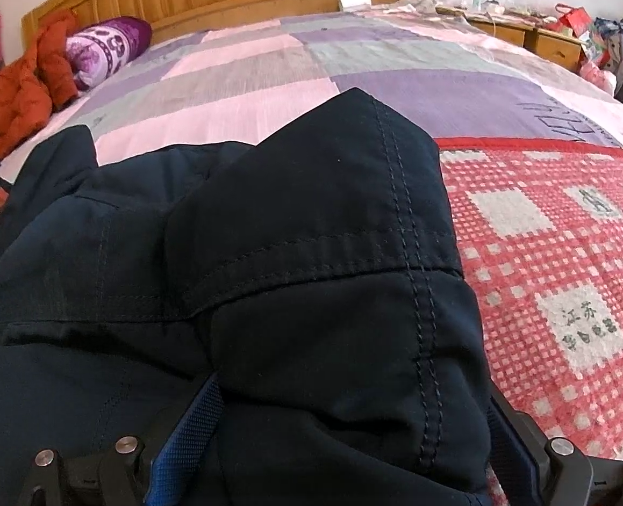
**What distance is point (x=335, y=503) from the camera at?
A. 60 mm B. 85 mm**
A

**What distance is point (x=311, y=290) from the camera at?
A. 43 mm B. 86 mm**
B

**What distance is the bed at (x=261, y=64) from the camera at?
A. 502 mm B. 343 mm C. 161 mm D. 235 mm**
A

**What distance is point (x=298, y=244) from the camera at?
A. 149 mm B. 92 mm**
B

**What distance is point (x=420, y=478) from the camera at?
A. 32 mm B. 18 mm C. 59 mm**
C

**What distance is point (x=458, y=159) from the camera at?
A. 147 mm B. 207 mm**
B

